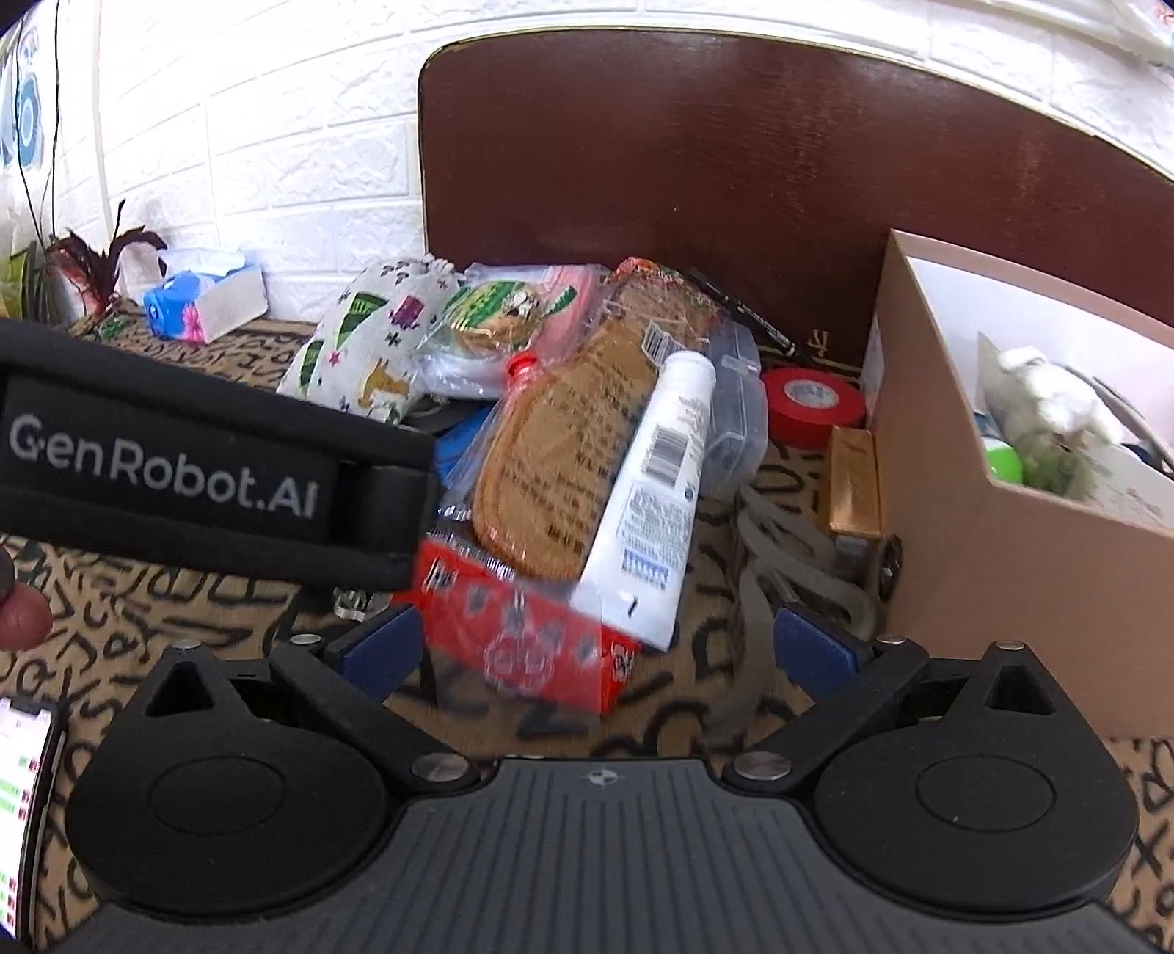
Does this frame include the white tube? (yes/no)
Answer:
yes
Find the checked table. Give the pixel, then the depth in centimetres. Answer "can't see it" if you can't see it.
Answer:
can't see it
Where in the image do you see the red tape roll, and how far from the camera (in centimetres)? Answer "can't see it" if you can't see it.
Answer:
x=811, y=404, 31.8 centimetres
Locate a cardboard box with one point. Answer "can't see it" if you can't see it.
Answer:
x=976, y=529
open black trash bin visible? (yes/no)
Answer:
no
